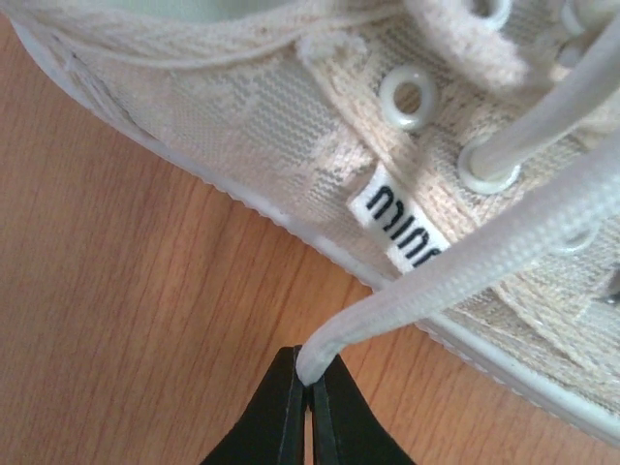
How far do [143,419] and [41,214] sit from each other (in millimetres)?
81

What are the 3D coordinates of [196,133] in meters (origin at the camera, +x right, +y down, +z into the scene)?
(-0.018, -0.017, 0.062)

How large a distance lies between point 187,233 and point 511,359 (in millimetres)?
99

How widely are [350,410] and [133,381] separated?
0.326 ft

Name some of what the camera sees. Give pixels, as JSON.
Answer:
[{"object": "white lace", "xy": [455, 266]}]

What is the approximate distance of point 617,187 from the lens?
3.7 centimetres

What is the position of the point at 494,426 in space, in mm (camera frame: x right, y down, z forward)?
(57, 58, 114)

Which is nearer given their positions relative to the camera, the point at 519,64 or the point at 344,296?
the point at 519,64

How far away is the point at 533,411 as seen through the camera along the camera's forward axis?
0.368 feet

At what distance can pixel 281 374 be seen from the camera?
0.244 ft

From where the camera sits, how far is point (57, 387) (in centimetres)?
13.5

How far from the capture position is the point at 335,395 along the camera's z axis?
6.6 cm

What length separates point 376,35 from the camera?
50 mm

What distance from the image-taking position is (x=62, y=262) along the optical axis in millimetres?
133

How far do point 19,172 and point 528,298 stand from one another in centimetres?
16.0

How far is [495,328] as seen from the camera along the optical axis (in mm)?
68

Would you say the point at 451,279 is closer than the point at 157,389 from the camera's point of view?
Yes
